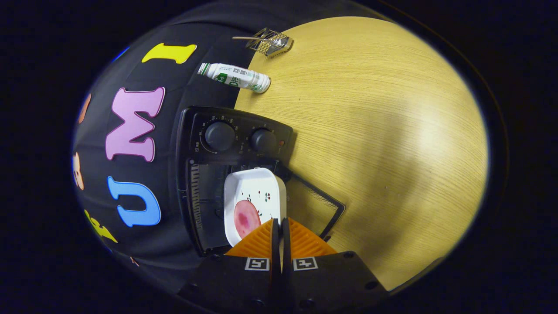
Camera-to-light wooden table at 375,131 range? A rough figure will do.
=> 16 cm
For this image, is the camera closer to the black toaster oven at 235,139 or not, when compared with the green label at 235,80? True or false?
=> true
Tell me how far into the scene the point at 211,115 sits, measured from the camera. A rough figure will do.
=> 14 cm
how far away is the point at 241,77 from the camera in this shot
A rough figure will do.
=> 27 cm
